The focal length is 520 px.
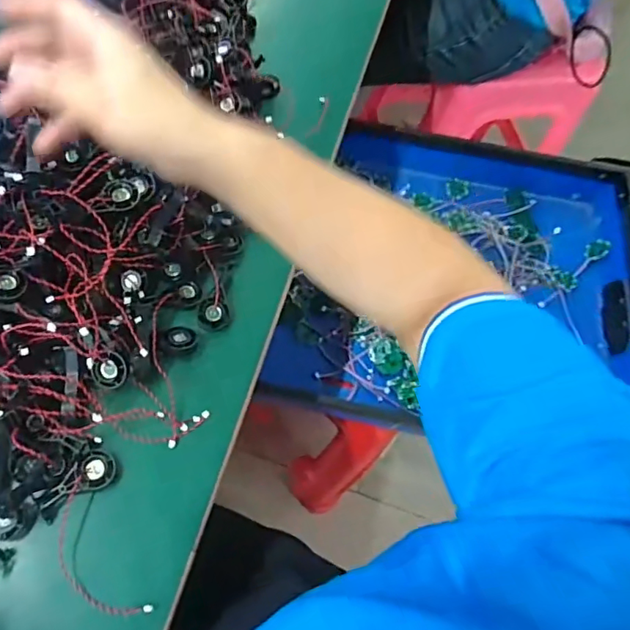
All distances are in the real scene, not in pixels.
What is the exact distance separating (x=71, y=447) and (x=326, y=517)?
87.3 cm

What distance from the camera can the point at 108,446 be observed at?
14.47 inches

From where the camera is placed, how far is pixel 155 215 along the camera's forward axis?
1.303ft

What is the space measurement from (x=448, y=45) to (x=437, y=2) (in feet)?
0.256

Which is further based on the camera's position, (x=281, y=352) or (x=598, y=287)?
(x=598, y=287)

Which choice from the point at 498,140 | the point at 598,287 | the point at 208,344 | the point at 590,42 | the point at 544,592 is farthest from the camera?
the point at 498,140

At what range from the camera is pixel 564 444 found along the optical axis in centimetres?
23.5

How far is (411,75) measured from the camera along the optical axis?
3.284 ft

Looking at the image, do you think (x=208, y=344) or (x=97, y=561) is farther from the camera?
(x=208, y=344)

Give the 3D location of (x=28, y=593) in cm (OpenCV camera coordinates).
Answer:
(-20.2, 19.7, 33.0)

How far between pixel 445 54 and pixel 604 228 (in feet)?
1.312

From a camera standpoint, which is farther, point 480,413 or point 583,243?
point 583,243

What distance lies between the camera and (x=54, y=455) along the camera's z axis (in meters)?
0.351

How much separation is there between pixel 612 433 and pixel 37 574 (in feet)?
1.164

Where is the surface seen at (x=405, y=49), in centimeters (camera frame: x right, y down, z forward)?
(14.6, -47.3, 97.4)

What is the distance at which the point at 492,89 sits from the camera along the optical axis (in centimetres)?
104.0

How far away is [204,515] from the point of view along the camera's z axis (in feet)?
1.255

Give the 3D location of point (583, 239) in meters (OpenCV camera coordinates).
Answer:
(0.384, -0.112, 0.871)

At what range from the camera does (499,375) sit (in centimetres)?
27.6

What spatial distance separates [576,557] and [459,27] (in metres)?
0.961

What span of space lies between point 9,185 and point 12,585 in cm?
28.6

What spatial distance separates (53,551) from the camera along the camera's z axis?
34.1 cm

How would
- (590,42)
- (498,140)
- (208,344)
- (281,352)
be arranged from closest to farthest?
1. (208,344)
2. (281,352)
3. (590,42)
4. (498,140)
